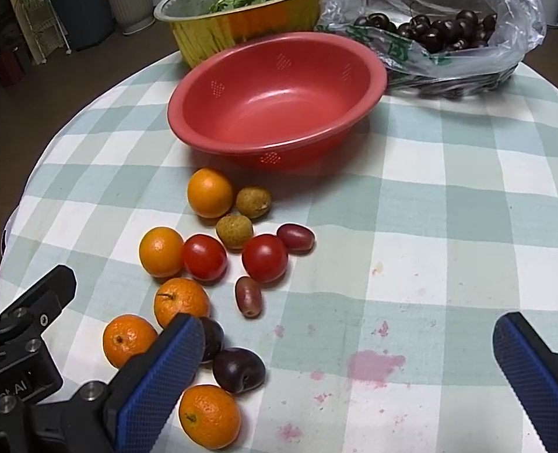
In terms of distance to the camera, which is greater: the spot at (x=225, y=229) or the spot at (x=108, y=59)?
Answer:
The spot at (x=108, y=59).
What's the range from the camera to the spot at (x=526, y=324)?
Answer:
82mm.
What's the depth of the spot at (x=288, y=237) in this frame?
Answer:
249mm.
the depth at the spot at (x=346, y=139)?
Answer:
317mm.
